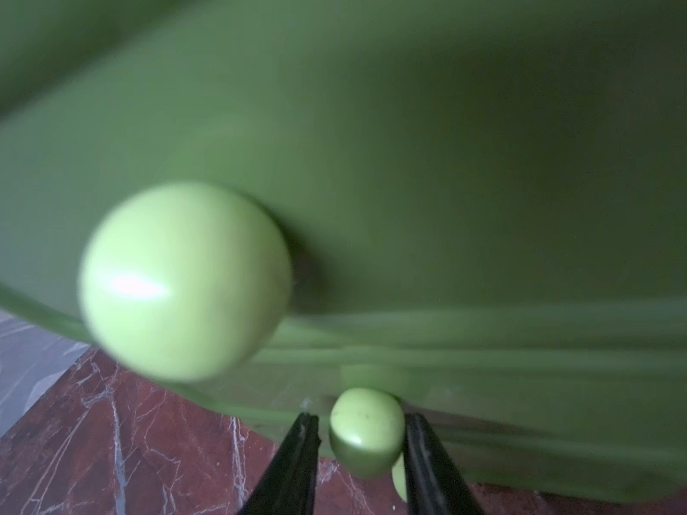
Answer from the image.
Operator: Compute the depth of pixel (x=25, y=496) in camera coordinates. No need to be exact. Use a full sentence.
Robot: The range from the camera to pixel (x=25, y=496) is 28cm.
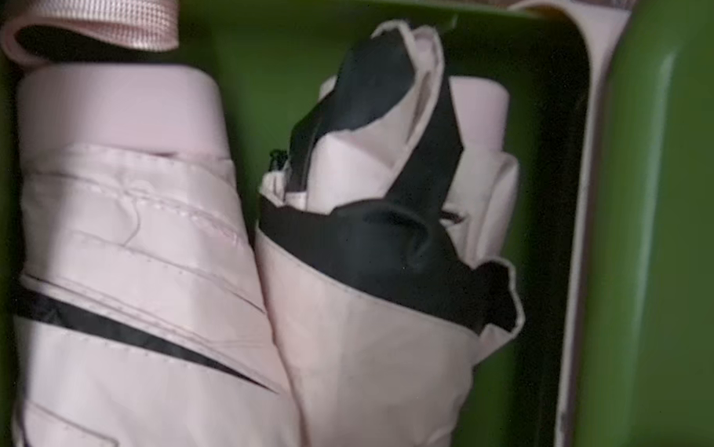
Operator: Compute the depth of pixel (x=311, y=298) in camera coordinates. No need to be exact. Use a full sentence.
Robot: The range from the camera to pixel (x=311, y=298) is 13cm.
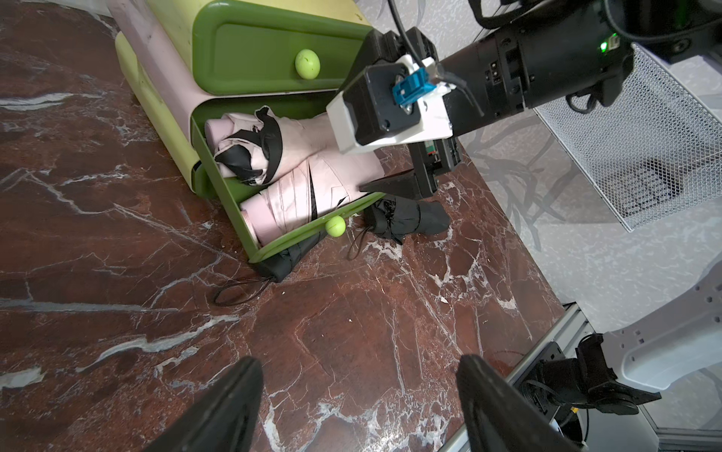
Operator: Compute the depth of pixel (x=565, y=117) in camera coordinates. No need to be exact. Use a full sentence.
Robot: The range from the camera to pixel (x=565, y=117) is 61cm.
